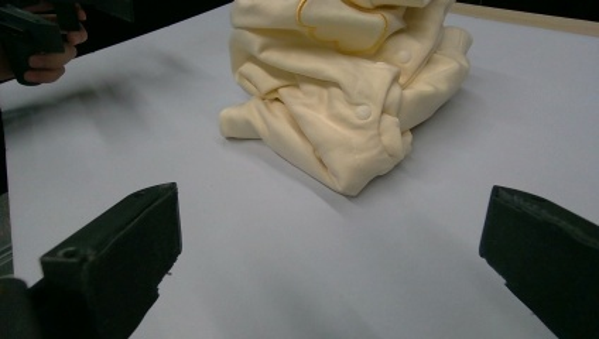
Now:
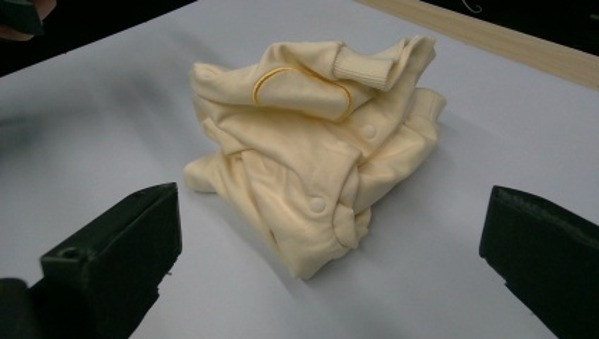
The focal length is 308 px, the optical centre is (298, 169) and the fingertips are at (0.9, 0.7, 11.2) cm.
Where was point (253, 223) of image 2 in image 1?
[297, 148]
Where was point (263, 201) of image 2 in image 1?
[306, 120]
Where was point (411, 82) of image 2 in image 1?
[440, 14]
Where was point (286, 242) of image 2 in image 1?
[333, 152]
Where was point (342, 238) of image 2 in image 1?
[389, 146]
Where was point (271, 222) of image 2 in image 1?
[317, 136]
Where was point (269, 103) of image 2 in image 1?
[311, 23]
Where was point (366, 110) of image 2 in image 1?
[400, 38]
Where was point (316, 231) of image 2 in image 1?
[363, 139]
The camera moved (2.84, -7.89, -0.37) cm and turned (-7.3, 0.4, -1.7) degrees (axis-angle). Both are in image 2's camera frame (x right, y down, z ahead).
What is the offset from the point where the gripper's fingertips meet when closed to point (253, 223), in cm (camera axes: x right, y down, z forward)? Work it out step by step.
In image 1: (297, 148)
Lens distortion: small
Without the rotation = (297, 148) rotated by (7.3, -0.4, 1.7) degrees = (296, 108)
Shift in y = 108 − 223 = -115 px
Pixels from centre = 108 − 169 = -61 px
Depth = (focal length × move down − pixels from centre × move ahead) ÷ shift = (308 × (-7.89) − (-61) × (-0.37)) ÷ (-115) = (-2430.12 − 22.57) ÷ (-115) = -2452.69 ÷ (-115) = 21.3 cm
Right of the camera = (x − centre x) × depth ÷ focal length = (253 − 298) × 21.3 ÷ 308 = -3.1 cm
Down from the camera = (y − centre y) × depth ÷ focal length = (223 − 169) × 21.3 ÷ 308 = 3.7 cm
From the fingertips = (right, down, depth) − fingertips = (-3.1, 3.7, 21.3) − (0.9, 0.7, 11.2) = (-4.0, 3.0, 10.1) cm
Between the fingers? no
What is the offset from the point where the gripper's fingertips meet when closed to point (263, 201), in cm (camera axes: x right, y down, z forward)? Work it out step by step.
In image 1: (306, 120)
Lens distortion: small
Without the rotation = (306, 120) rotated by (7.3, -0.4, 1.7) degrees = (306, 79)
Shift in y = 79 − 201 = -122 px
Pixels from centre = 79 − 169 = -90 px
Depth = (focal length × move down − pixels from centre × move ahead) ÷ shift = (308 × (-7.89) − (-90) × (-0.37)) ÷ (-122) = (-2430.12 − 33.3) ÷ (-122) = -2463.42 ÷ (-122) = 20.2 cm
Right of the camera = (x − centre x) × depth ÷ focal length = (263 − 298) × 20.2 ÷ 308 = -2.3 cm
Down from the camera = (y − centre y) × depth ÷ focal length = (201 − 169) × 20.2 ÷ 308 = 2.1 cm
From the fingertips = (right, down, depth) − fingertips = (-2.3, 2.1, 20.2) − (0.9, 0.7, 11.2) = (-3.2, 1.4, 9.0) cm
Between the fingers? no
